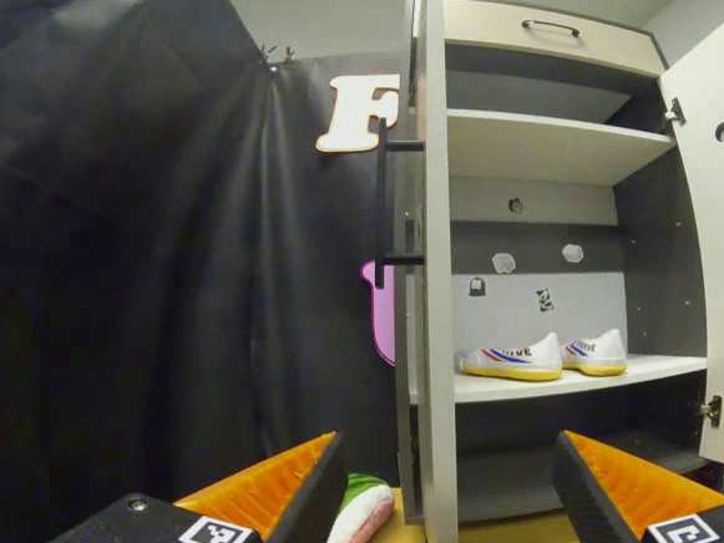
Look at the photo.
Looking at the spot at (x=641, y=187) and the spot at (x=590, y=196), the one further back is the spot at (x=590, y=196).
Looking at the spot at (x=242, y=66) and the spot at (x=663, y=294), the one further back is the spot at (x=242, y=66).
Looking at the spot at (x=237, y=407) and the spot at (x=689, y=325), the one further back is the spot at (x=237, y=407).
